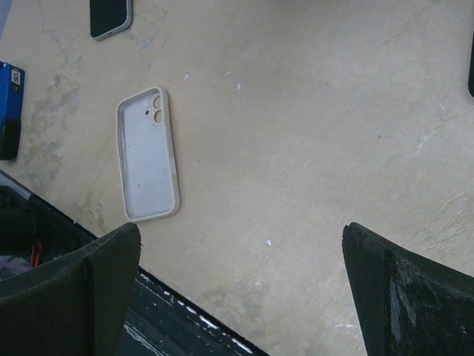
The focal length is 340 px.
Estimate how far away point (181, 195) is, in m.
0.382
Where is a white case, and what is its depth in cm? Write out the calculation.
Pixel: (149, 180)
Opposite edges: (138, 93), (154, 218)
Size in pixels = √((154 − 138)² + (218 − 93)²) = 126 px
True size ≈ 15.4 cm
Depth = focal length × true size ÷ size in pixels = 340 × 15.4 ÷ 126 = 41.6 cm
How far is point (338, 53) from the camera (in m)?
0.316
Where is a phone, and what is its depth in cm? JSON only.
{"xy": [107, 25], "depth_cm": 44.6}
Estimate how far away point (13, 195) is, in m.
0.503
